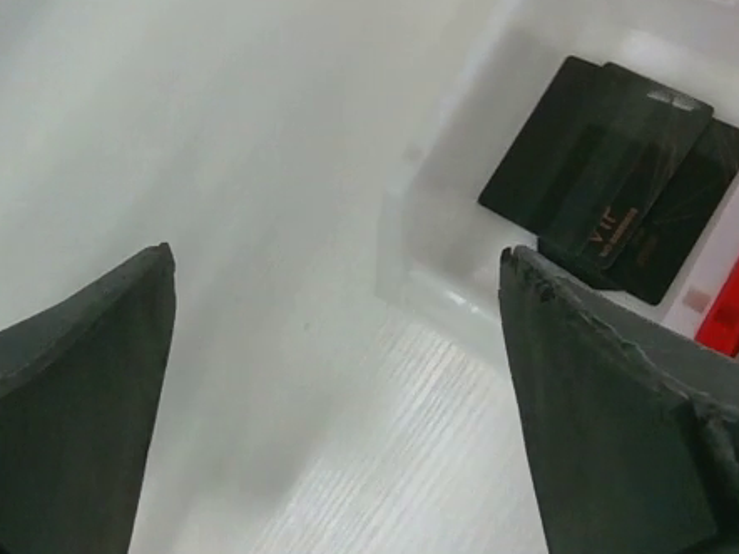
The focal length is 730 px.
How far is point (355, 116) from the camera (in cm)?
38.6
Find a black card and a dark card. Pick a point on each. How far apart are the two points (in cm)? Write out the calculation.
Black card: at (649, 117), depth: about 32.3 cm
Dark card: at (644, 271), depth: about 30.4 cm
Offset across the image: about 6.7 cm
Depth offset = 32.3 - 30.4 = 1.9 cm
Total distance = sqrt(offset across the image^2 + depth offset^2) = sqrt(6.7^2 + 1.9^2) = 7.0 cm
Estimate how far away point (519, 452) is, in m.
0.304
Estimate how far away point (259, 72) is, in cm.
42.0
